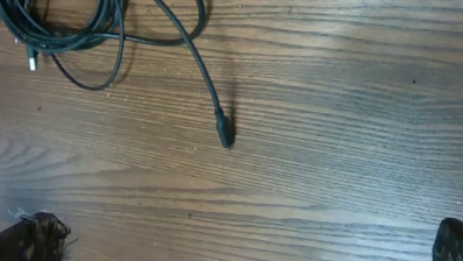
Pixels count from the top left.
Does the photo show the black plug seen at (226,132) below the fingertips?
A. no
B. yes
A.

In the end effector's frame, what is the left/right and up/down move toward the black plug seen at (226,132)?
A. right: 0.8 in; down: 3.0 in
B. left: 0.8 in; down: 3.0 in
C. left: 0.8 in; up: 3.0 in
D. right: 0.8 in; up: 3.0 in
B.

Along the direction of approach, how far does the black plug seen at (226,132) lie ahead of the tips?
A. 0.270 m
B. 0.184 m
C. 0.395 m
B.

